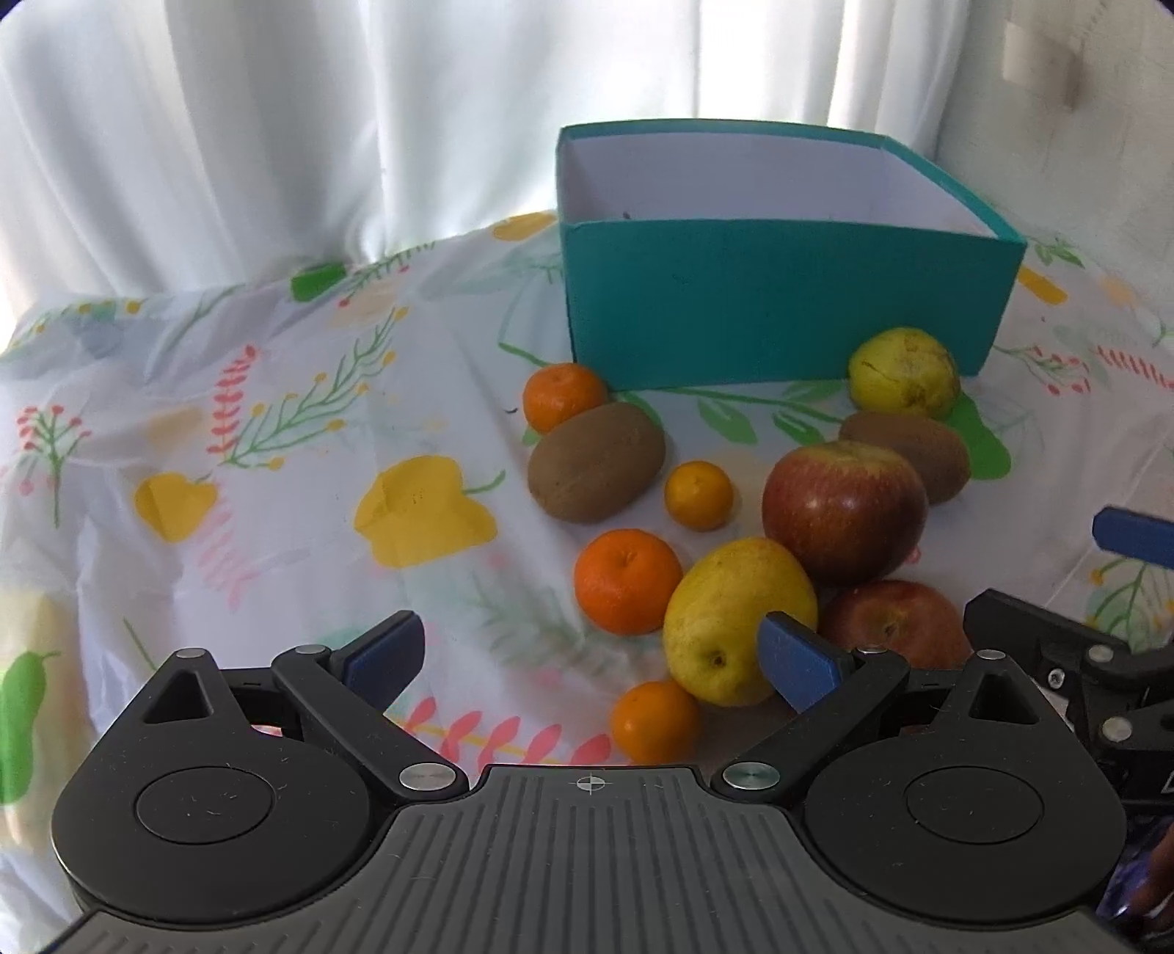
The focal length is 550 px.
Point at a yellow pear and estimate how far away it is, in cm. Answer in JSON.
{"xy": [752, 577], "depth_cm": 17.2}
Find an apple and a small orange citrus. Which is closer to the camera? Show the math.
Apple: pixel (845, 505), depth ≈ 18.2 cm
Small orange citrus: pixel (629, 574), depth ≈ 20.3 cm
Compare the depths: 18.2 < 20.3
Answer: apple
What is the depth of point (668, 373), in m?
0.31
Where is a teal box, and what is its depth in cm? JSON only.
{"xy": [727, 249], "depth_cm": 24.3}
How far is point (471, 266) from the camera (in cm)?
42.6
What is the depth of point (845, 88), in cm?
45.4
